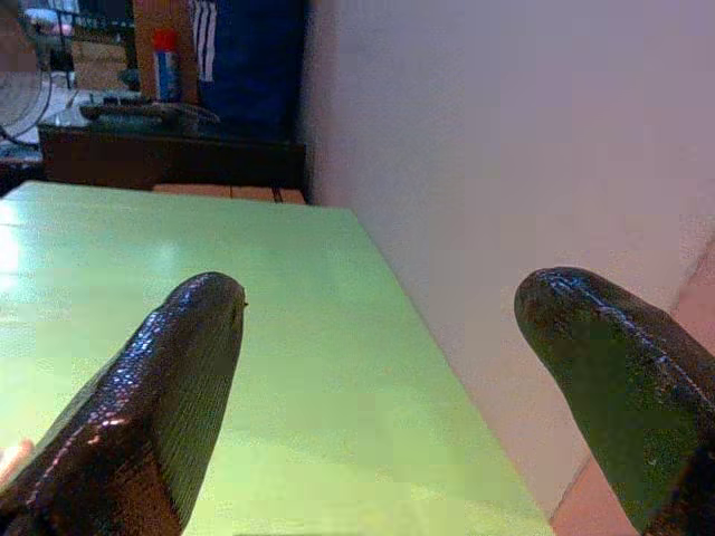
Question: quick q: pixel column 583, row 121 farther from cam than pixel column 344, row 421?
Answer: No

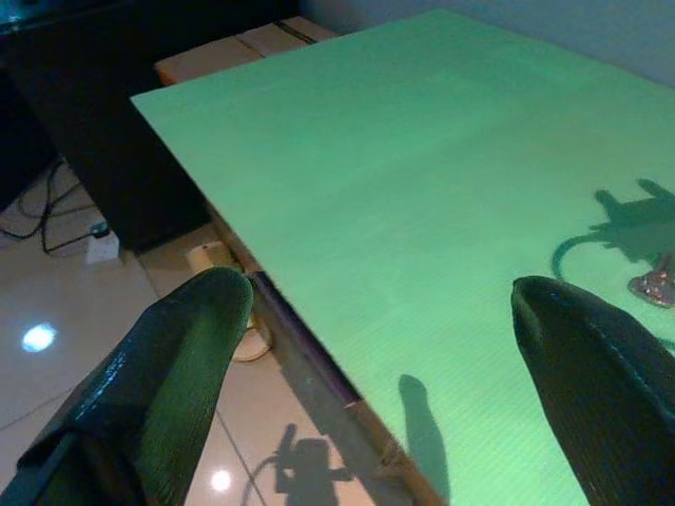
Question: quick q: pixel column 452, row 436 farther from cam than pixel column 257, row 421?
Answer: No

